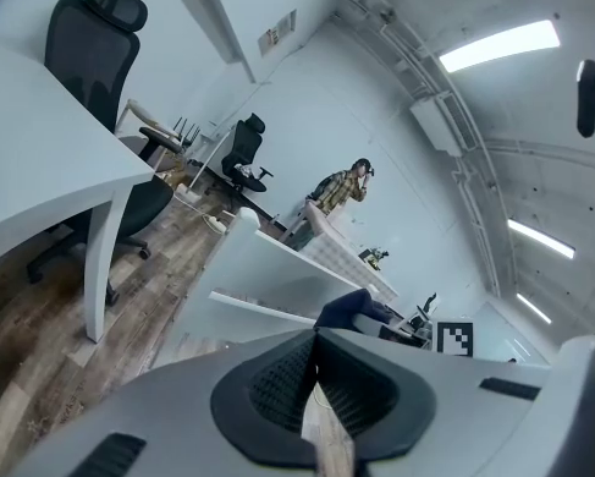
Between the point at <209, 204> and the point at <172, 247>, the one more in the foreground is the point at <172, 247>.
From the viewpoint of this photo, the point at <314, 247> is 4.1 ft away.
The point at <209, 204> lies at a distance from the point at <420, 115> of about 10.3 ft.
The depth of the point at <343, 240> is 5.1 ft.
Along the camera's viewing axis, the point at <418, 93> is 6.7 ft out.
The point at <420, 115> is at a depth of 6.9 ft.
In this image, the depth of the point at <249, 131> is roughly 7.3 ft.
